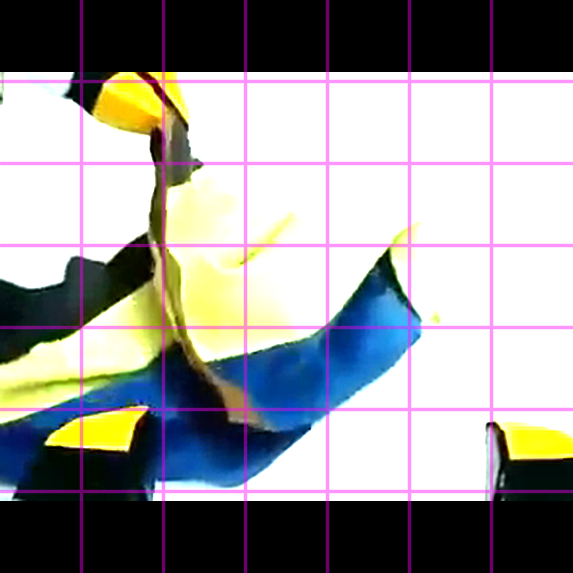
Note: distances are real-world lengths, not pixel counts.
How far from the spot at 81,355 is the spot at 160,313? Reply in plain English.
About 4.8 cm, straight-line.
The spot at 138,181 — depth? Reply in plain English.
Somewhere near 33.5 cm.
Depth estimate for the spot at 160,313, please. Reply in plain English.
Depth: 20.8 cm.
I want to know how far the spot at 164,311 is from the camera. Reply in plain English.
The spot at 164,311 sits about 20.7 cm away.
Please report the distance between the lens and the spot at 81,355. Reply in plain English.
The camera is 17.8 cm from the spot at 81,355.
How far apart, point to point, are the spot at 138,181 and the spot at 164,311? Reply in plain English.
Roughly 17.6 cm in a straight line.
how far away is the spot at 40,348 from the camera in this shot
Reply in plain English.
Close to 17.5 cm.
